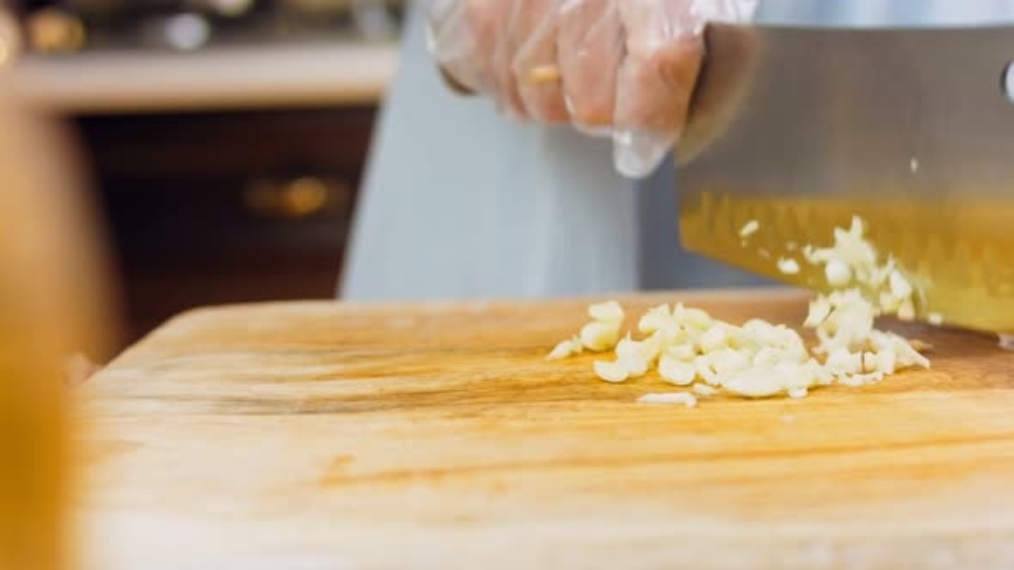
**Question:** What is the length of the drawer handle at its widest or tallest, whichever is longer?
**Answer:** about 0.10 metres

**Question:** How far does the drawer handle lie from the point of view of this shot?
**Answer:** about 1.68 metres

